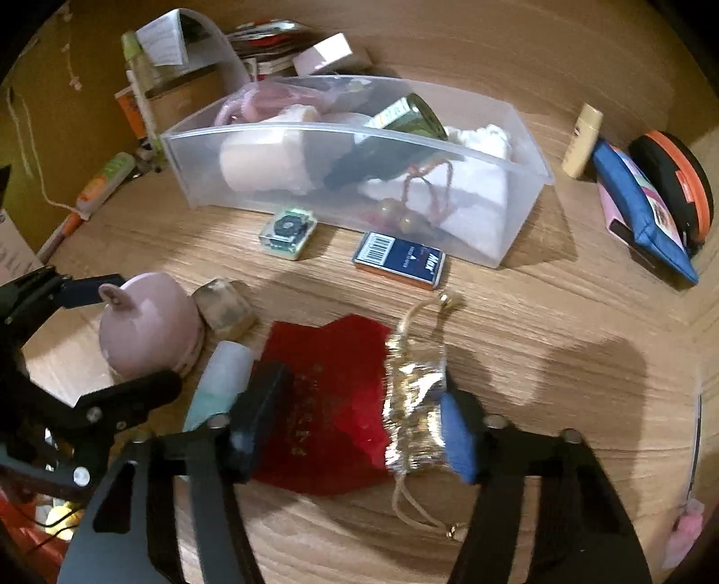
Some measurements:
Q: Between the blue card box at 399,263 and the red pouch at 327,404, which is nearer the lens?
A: The red pouch is nearer.
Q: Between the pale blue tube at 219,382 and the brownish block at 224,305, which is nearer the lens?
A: The pale blue tube is nearer.
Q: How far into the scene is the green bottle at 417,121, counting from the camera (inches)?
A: Approximately 5.1 in.
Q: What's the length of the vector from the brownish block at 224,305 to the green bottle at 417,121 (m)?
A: The distance is about 0.147 m.
